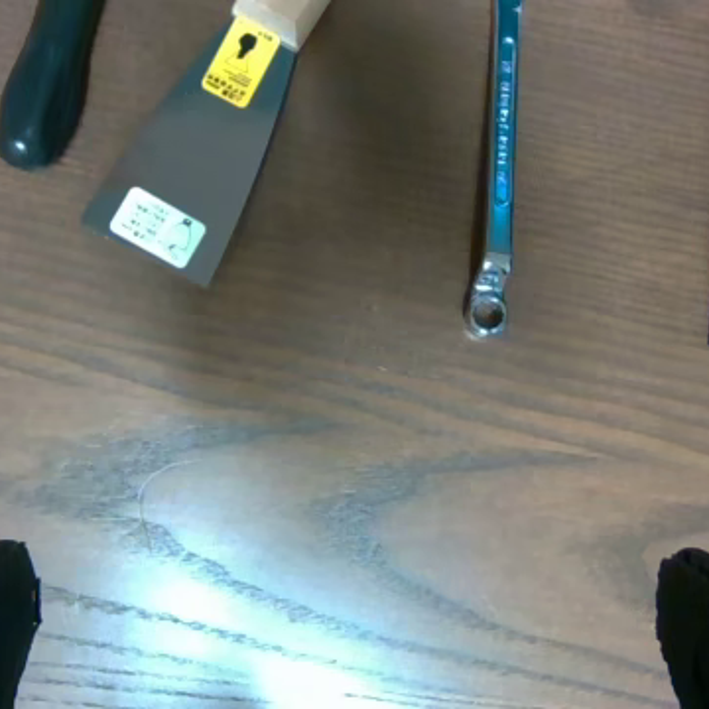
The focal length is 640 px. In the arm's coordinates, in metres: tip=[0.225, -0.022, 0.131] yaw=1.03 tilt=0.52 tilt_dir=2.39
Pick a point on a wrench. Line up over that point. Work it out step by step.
Wrench: at (487, 296)
Where the gripper would land: (300, 467)
Gap right in the picture ≈ 0.068 m
Gap up in the picture ≈ 0.065 m
Picture right, in the arm's axes = (cos(yaw), sin(yaw)) = (cos(1.03), sin(1.03)) = (0.515, 0.857)
Picture up, in the arm's axes = (-sin(yaw), cos(yaw)) = (-0.857, 0.515)
Move = gap right × picture right + gap up × picture up = 0.068 × (0.515, 0.857) + 0.065 × (-0.857, 0.515) = (-0.021, 0.092) m
Target = tip + move = (0.225, -0.022) + (-0.021, 0.092) = (0.204, 0.070) m
Length of the move = √((-0.021)² + 0.092²) = 0.094 m
Lined up to begin with (within 0.02 m)? 0.094 ≥ 0.02, so no
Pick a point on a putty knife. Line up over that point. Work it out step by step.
Putty knife: at (172, 197)
Where the gripper would land: (300, 467)
Gap right in the picture ≈ -0.047 m
Gap up in the picture ≈ 0.096 m
Picture right, in the arm's axes = (cos(yaw), sin(yaw)) = (cos(1.03), sin(1.03)) = (0.515, 0.857)
Picture up, in the arm's axes = (-sin(yaw), cos(yaw)) = (-0.857, 0.515)
Move = gap right × picture right + gap up × picture up = -0.047 × (0.515, 0.857) + 0.096 × (-0.857, 0.515) = (-0.106, 0.009) m
Target = tip + move = (0.225, -0.022) + (-0.106, 0.009) = (0.119, -0.013) m
Length of the move = √((-0.106)² + 0.009²) = 0.106 m
Lined up to begin with (within 0.02 m)? 0.106 ≥ 0.02, so no
